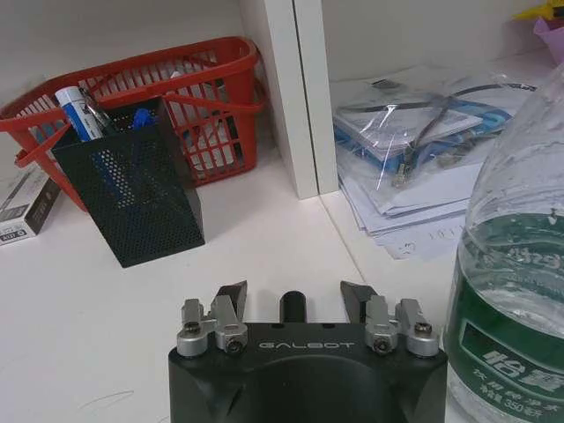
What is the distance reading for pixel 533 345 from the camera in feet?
0.35

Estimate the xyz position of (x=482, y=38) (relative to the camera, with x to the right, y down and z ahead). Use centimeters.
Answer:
(30.5, -26.3, 50.6)

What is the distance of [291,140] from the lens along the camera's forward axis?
11.22 inches

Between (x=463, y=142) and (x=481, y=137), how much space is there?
2.5 centimetres

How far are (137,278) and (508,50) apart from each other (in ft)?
2.00

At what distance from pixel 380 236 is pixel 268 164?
0.17 metres

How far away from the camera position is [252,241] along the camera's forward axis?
28.5 centimetres

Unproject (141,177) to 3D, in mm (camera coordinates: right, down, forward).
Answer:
(-98, -27, 248)

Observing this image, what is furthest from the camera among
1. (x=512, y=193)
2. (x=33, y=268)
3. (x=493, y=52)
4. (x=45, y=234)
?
(x=493, y=52)

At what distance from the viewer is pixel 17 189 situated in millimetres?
401

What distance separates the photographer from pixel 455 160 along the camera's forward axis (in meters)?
0.29

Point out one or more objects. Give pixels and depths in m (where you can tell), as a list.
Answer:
- shelf divider (296,97): 0.264 m
- blue pen (75,110): 0.259 m
- clear water bottle (511,265)
- black mesh holder (131,189)

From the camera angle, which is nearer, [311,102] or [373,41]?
[311,102]

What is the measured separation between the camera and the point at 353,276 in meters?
0.24

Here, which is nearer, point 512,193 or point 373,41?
point 512,193

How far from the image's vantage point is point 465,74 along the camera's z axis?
470mm

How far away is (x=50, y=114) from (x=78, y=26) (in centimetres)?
19.9

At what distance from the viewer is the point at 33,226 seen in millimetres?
354
